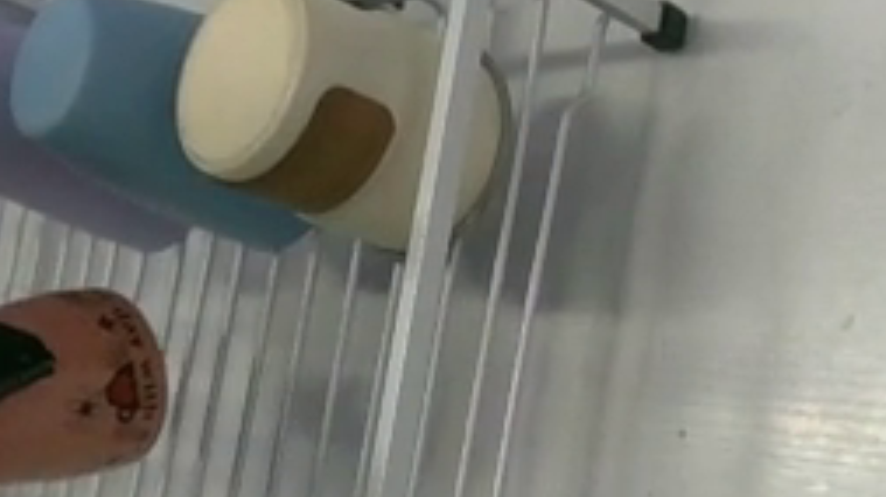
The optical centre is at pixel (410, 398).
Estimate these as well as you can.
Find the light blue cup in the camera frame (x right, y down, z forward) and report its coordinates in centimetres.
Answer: (-10.1, -10.8, 44.5)
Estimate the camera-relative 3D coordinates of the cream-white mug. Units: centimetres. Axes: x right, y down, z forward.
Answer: (-3.0, -8.9, 39.9)
